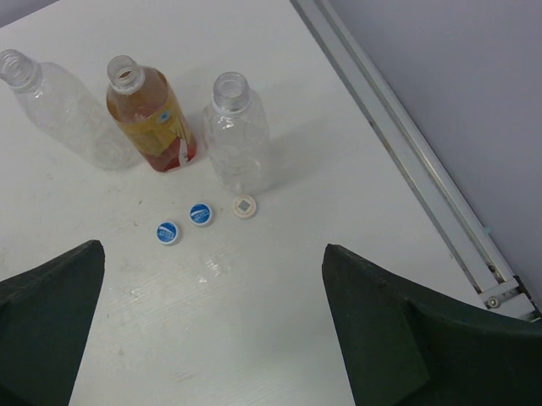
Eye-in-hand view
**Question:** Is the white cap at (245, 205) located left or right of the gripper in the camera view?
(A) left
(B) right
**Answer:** (B) right

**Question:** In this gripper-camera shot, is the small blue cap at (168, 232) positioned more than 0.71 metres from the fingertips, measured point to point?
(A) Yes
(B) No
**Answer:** (B) No

